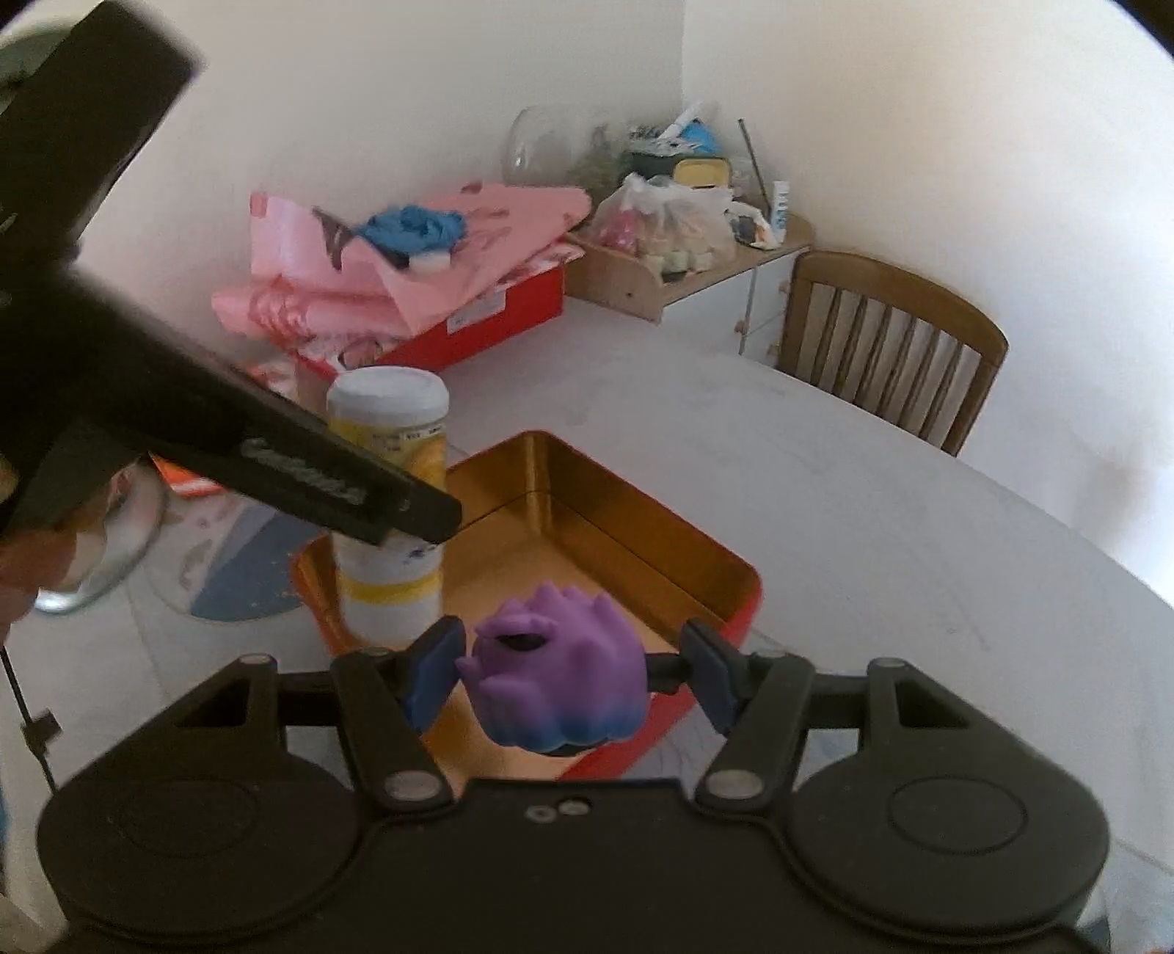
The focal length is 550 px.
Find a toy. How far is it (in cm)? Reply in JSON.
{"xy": [562, 672], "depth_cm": 11.8}
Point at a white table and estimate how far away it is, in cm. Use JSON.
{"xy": [881, 529], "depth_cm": 37.1}
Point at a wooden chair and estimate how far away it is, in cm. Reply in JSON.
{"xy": [888, 338], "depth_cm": 91.6}
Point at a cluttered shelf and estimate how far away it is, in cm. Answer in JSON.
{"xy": [683, 272], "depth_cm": 68.6}
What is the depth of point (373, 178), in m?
0.571
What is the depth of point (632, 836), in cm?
5.0
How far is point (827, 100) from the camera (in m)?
0.765
